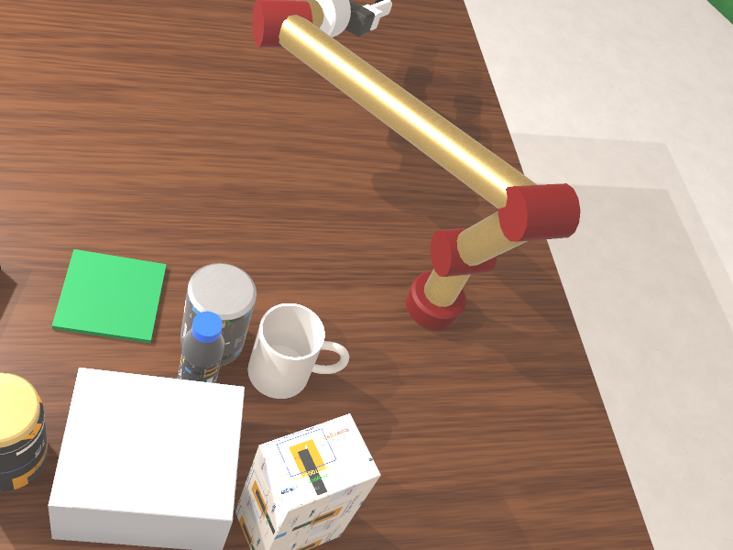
Tell me the distance between the camera and the box seen at (306, 487).
Answer: 30 in.
Tell me the distance between the camera and pixel (254, 518).
Answer: 33 in.
In this picture, how far from the camera is the bottle seen at (202, 349)?
Answer: 35 in.
The tile seen at (110, 296) — depth?
Answer: 39 in.
what is distance of pixel (100, 483) to the camera
Answer: 31 in.
Could you estimate how far pixel (399, 105) is from the camera?
Answer: 37 in.
Under 20 in from the camera, pixel (19, 400)?
Answer: No.
pixel (540, 192) vs pixel (229, 224), which is further away
Answer: Pixel (229, 224).
